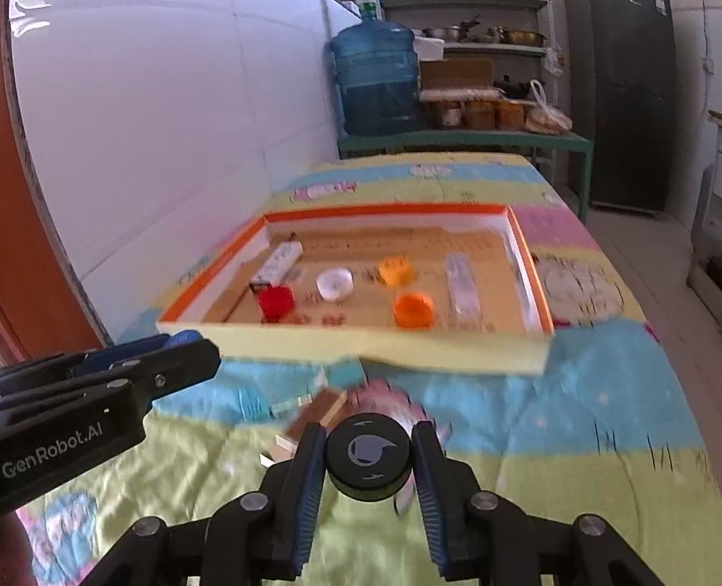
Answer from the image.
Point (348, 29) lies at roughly 93 cm from the camera.
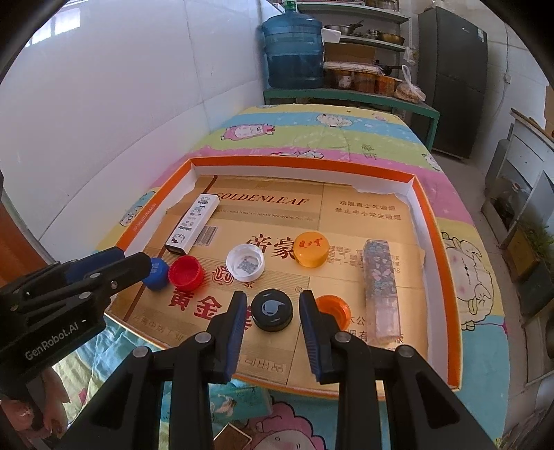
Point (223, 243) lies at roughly 20 cm from the camera.
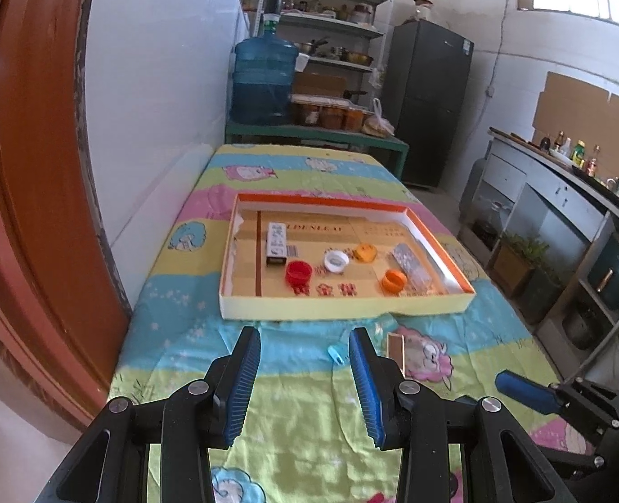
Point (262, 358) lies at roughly 24 cm from the camera.
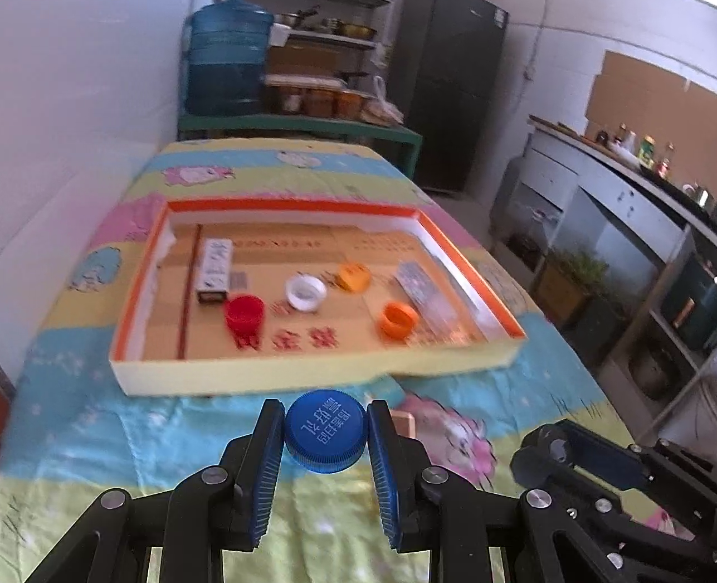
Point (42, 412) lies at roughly 14 cm from the camera.
